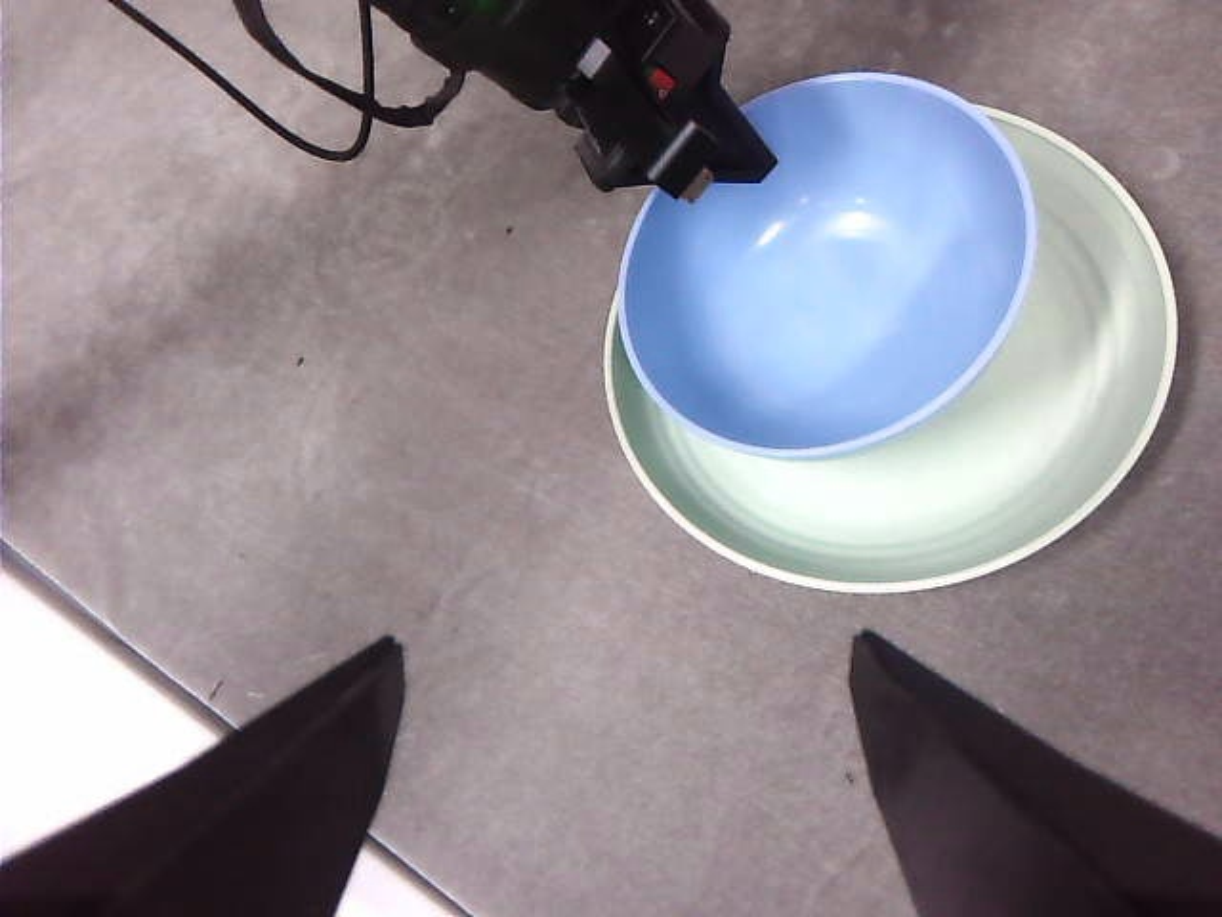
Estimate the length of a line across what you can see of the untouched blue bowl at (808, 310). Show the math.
True size ≈ 13.7 cm
Edge pixels: (678, 416), (987, 120)
Size in the image = √((987 - 678)² + (416 - 120)²) = 428 px
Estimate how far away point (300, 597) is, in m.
0.376
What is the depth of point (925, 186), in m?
0.309
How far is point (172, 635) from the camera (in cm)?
38.9
